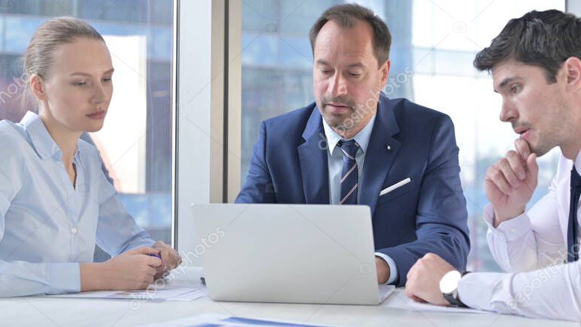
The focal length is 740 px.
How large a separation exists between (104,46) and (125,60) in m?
0.81

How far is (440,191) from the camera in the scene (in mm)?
2325

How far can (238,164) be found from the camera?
324cm

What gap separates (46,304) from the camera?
66.4 inches

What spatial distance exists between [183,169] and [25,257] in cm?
116

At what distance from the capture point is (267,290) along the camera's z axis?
65.6 inches

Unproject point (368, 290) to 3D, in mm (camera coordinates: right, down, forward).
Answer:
(172, 279, 1632)

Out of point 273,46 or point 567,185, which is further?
point 273,46

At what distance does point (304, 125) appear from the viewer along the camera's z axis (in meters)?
2.61

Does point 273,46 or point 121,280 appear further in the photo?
point 273,46

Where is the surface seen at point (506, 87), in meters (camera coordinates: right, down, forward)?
(0.58, -0.20, 1.97)

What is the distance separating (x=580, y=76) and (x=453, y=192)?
597mm

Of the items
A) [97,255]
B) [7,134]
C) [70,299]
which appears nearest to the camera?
[70,299]

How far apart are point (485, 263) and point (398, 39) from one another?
1088 millimetres

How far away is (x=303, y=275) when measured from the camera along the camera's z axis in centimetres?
163

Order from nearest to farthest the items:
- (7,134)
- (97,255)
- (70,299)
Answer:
(70,299) → (7,134) → (97,255)

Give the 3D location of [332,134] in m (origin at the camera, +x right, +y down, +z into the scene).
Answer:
(0.14, -0.10, 2.51)

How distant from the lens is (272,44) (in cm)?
323

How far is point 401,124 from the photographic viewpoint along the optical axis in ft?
8.22

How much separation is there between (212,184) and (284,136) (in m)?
0.71

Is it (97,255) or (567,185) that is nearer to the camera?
(567,185)

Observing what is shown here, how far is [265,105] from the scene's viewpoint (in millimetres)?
3276

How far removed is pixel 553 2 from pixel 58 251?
2.38m
